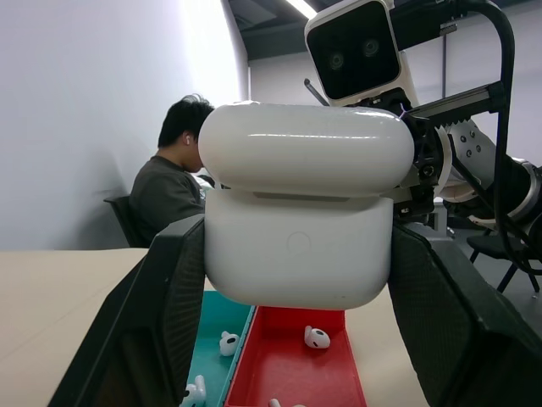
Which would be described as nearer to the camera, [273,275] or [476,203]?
[273,275]

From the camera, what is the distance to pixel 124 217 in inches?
41.53

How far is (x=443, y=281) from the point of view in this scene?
64mm

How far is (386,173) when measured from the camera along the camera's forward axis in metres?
0.078

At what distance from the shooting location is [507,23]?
0.138 m

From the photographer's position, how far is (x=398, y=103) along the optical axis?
16.6 cm

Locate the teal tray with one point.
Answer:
(221, 319)

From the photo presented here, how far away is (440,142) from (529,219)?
0.470ft

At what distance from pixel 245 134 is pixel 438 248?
50mm

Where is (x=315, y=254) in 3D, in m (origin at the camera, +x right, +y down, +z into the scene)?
(0.012, 0.013, 0.085)

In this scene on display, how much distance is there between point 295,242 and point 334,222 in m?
0.011

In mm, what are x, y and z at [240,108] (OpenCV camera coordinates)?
(-7, -23, 82)

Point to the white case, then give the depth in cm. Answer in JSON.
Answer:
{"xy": [301, 217], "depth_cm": 8.6}

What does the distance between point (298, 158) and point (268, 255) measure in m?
0.027

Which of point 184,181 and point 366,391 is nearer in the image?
point 366,391

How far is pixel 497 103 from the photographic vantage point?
13.2 cm

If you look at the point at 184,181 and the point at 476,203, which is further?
the point at 184,181

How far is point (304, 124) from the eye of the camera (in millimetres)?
78

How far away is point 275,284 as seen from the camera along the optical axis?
86 mm
